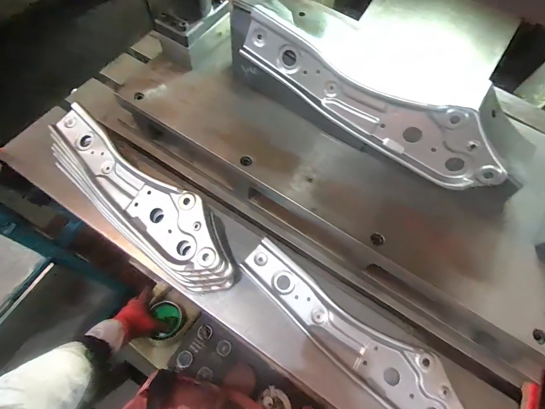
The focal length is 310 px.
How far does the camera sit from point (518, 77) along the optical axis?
3.240 feet

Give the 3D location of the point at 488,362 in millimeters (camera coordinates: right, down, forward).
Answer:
(370, 271, 548)

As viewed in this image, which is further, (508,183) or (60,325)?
(60,325)

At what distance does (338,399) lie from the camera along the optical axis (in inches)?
19.94

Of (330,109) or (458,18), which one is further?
(458,18)

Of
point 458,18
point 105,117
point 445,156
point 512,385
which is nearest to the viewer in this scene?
point 445,156

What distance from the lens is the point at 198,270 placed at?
0.475 m

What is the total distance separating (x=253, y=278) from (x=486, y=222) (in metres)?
0.392

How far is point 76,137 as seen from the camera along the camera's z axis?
0.575 meters

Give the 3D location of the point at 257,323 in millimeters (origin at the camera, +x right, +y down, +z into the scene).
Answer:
(-27, 208, 541)

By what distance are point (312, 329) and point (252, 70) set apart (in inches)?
18.70

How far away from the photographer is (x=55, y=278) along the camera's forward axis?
3.337ft

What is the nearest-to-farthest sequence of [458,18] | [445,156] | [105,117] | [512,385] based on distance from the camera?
[445,156] < [512,385] < [105,117] < [458,18]

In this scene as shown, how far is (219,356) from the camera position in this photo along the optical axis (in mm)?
629

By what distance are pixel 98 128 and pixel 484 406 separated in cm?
83.6

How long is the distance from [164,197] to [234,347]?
1.108ft

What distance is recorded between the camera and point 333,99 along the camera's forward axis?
495 mm

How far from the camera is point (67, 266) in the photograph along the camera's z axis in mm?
1017

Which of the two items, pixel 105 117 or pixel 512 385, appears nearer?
pixel 512 385

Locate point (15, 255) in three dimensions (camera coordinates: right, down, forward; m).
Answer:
(-0.700, 0.138, 0.812)

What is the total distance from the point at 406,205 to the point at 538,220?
20.7 centimetres

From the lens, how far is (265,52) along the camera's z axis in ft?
1.625

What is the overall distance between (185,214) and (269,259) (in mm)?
182
